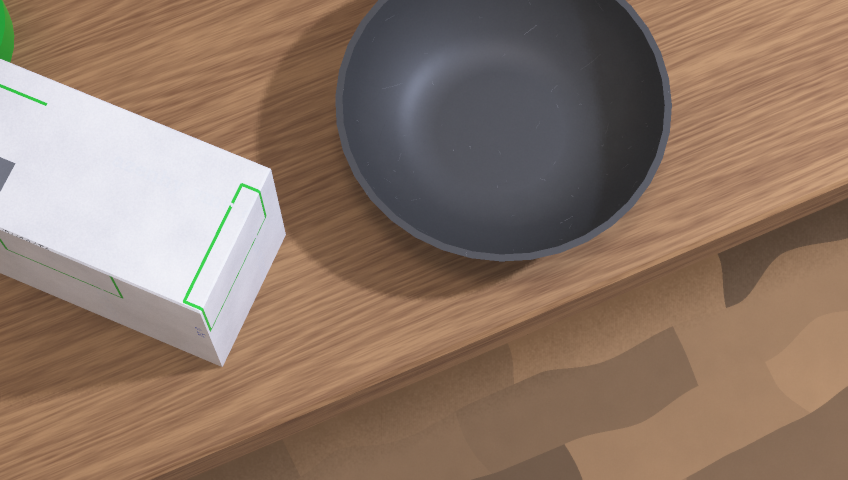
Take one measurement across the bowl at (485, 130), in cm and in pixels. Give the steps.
True span ≈ 13.8 cm
Opposite edges: (338, 130), (669, 130)
Span in the image = 669 − 338 = 331 px
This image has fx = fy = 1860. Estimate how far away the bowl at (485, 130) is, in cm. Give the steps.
Distance = focal length × true span ÷ span in the image = 1860 × 13.8 ÷ 331 = 77.5 cm
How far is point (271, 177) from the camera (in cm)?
73.0
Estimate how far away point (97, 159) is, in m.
0.72
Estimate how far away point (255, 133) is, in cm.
81.5
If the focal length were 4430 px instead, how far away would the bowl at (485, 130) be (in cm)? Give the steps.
Distance = focal length × true span ÷ span in the image = 4430 × 13.8 ÷ 331 = 184.7 cm
